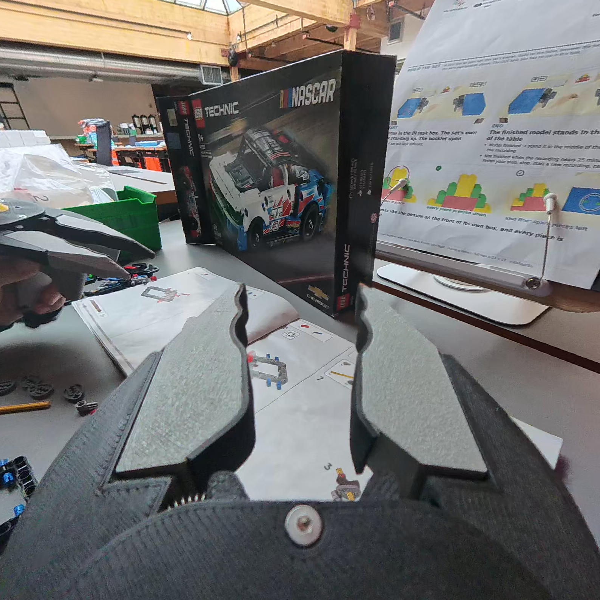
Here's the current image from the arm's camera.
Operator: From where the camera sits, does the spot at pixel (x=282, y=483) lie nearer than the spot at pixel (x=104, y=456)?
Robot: No
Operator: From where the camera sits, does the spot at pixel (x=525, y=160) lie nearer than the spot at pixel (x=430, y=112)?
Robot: Yes
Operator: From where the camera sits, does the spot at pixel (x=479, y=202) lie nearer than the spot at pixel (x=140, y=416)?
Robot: No
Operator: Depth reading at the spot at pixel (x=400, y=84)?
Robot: 42.7 cm
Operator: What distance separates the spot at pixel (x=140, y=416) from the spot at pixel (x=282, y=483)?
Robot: 15.5 cm
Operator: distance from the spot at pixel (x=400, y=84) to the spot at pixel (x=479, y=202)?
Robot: 20.8 cm
